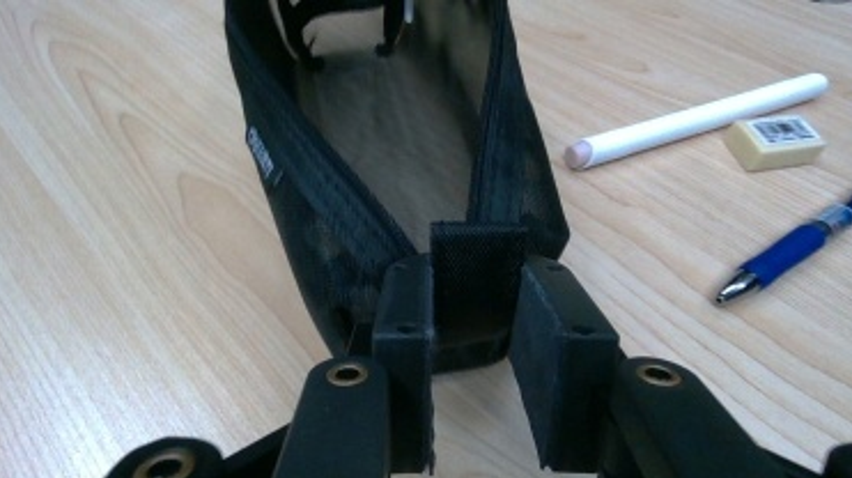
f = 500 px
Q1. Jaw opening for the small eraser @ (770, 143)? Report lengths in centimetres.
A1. 2.2 cm

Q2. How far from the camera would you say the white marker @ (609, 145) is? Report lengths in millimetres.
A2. 218 mm

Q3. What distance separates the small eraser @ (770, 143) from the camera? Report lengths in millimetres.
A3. 217 mm

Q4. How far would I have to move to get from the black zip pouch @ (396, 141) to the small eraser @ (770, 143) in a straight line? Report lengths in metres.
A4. 0.165 m

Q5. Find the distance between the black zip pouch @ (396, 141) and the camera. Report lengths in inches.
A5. 9.1 in

